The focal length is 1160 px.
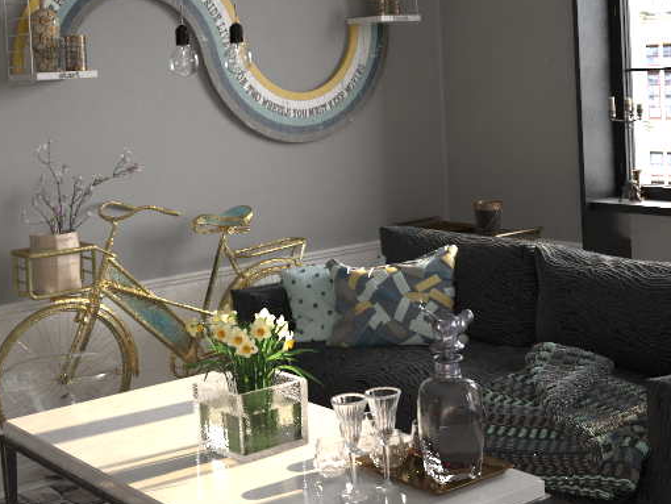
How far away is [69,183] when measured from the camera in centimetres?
486

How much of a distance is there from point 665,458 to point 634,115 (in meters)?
2.49

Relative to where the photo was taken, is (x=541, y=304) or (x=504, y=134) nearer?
(x=541, y=304)

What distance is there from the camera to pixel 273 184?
5487mm

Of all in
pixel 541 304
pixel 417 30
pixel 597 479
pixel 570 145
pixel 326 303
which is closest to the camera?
pixel 597 479

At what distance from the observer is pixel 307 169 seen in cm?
560

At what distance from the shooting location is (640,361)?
3.86 meters

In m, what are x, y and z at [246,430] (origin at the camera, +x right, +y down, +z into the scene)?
(-0.22, 0.44, 2.95)

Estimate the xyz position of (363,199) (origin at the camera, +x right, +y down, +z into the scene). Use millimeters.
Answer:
(142, -264, 5828)

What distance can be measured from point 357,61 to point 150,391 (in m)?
2.52

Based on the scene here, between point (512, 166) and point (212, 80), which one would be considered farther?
point (512, 166)

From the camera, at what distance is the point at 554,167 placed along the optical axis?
554 cm

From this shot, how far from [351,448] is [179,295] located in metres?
2.68

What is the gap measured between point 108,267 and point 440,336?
2380 millimetres

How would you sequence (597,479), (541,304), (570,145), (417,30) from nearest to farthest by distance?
(597,479) < (541,304) < (570,145) < (417,30)

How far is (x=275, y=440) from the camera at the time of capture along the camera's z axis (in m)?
3.00

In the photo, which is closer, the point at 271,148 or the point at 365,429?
the point at 365,429

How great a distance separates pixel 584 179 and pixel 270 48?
1.59 metres

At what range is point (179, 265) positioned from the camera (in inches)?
206

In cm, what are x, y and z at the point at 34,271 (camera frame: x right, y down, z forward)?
(-117, 7, 463)

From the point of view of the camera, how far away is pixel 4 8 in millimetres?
4596

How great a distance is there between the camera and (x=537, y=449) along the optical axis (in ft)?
11.3

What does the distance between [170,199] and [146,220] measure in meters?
0.15
